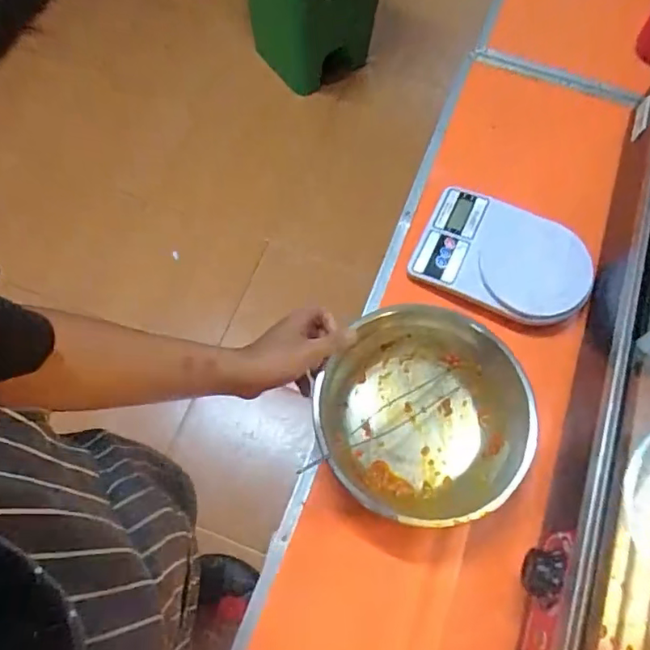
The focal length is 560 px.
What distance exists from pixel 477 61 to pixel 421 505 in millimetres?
716

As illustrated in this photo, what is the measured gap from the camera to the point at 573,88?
0.887m

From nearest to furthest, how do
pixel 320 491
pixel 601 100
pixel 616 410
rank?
1. pixel 616 410
2. pixel 320 491
3. pixel 601 100

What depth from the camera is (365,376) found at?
673mm

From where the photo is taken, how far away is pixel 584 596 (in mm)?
490

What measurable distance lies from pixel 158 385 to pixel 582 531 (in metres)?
0.422

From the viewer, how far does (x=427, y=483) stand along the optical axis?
0.633m

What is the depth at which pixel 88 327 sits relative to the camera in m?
0.489

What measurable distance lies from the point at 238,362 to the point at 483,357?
0.939 feet

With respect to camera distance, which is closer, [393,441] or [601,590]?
[601,590]

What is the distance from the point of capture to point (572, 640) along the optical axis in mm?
476

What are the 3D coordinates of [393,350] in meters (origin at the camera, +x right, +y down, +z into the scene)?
(0.081, 0.030, 0.667)

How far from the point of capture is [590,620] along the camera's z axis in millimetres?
475

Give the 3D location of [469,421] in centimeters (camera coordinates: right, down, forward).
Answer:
(16.8, 11.3, 65.4)

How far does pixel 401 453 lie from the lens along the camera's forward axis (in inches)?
25.79

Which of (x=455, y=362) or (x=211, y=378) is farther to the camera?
(x=455, y=362)

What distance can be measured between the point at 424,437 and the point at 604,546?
8.42 inches

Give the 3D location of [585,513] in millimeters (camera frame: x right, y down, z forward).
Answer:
(247, 179, 531)

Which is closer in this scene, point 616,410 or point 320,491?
point 616,410

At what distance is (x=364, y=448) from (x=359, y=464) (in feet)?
0.067

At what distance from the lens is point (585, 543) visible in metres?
0.514

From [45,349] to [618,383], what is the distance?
0.535 meters

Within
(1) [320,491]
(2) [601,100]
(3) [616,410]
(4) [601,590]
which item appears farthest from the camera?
(2) [601,100]
